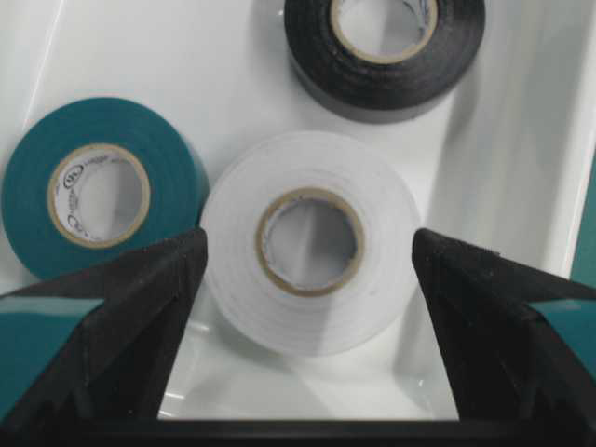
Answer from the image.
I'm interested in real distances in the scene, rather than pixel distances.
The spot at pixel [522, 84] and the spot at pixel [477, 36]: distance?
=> 2.5 cm.
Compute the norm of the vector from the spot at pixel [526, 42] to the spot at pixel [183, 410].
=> 18.2 cm.
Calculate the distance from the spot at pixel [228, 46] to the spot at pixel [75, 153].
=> 7.1 cm.
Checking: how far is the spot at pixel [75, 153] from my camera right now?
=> 20.5 cm.
